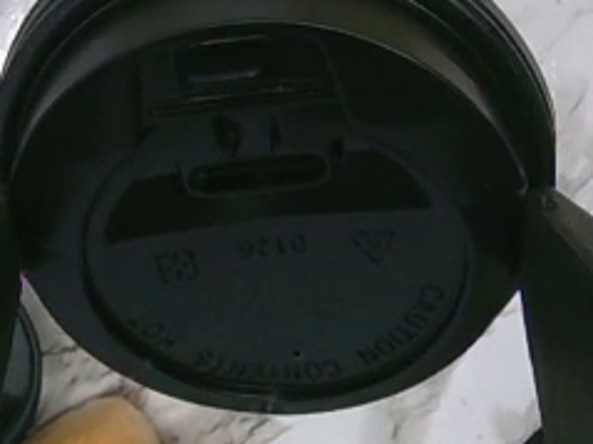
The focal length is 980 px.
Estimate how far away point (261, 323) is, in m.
0.151
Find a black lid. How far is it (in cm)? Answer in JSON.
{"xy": [271, 142], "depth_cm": 13.5}
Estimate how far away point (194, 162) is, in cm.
13.6
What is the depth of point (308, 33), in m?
0.127
